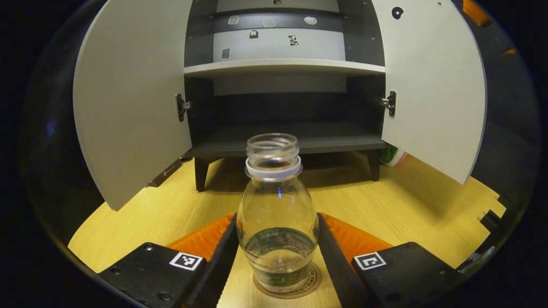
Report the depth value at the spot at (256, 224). About 4.0 inches.
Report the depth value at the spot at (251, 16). About 17.3 inches.
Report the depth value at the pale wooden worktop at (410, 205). About 11.8 inches.
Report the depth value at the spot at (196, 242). About 3.5 inches.
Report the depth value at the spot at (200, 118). About 16.2 inches.
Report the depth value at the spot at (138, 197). About 14.4 inches.
